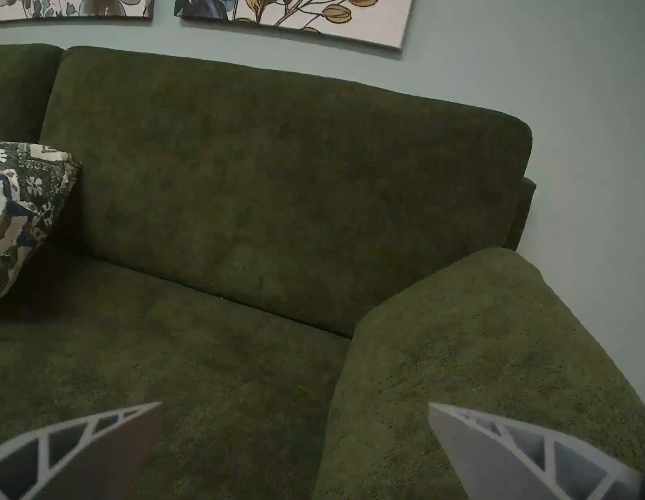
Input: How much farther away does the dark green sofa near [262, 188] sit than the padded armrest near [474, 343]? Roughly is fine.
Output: 35 cm
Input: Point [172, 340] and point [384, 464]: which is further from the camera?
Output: Point [172, 340]
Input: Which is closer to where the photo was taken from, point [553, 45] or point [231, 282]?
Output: Point [231, 282]
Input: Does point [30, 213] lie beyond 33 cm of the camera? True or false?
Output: True
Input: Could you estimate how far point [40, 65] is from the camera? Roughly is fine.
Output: 81 cm
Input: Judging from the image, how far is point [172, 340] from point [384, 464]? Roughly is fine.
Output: 41 cm
